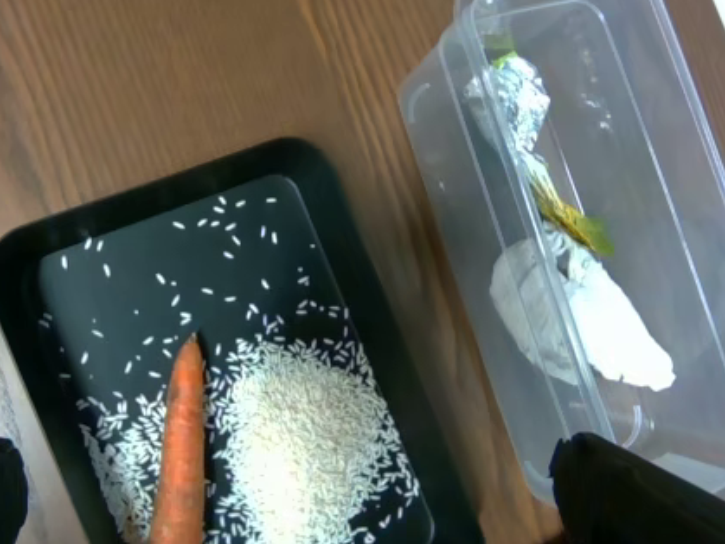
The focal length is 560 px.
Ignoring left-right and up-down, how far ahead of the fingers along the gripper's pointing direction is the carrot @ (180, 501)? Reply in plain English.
The approach-axis offset between the TCP and the carrot @ (180, 501) is 13.4 cm.
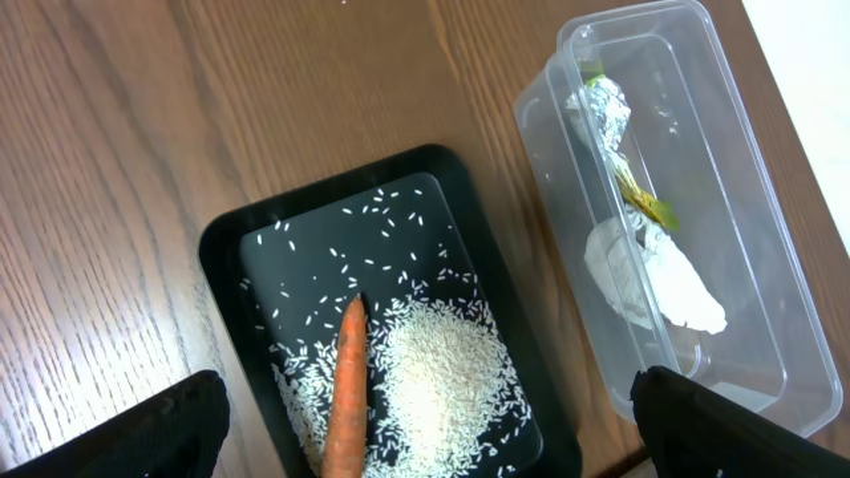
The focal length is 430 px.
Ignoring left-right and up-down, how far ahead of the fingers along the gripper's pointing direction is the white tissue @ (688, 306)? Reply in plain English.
The approach-axis offset between the TCP and the white tissue @ (688, 306) is 21.5 cm.
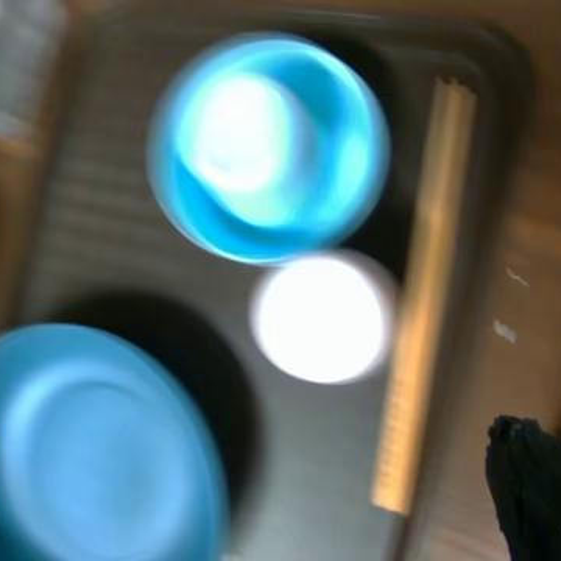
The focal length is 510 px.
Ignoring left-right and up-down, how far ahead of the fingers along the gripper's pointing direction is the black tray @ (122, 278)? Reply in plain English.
The approach-axis offset between the TCP and the black tray @ (122, 278) is 23.5 cm.
